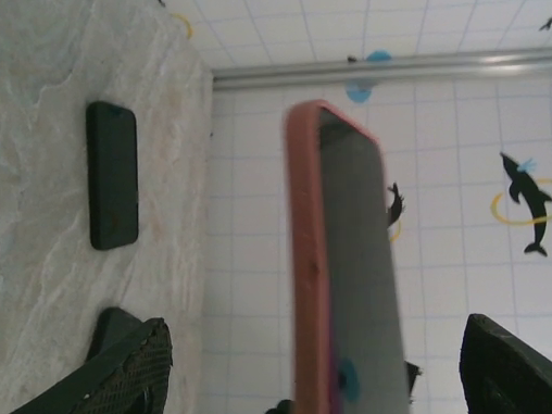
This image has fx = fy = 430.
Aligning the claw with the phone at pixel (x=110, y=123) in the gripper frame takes 208 millimetres to the left and 63 millimetres down.
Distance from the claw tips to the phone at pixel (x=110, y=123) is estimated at 410 millimetres.
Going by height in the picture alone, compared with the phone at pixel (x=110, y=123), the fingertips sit lower.
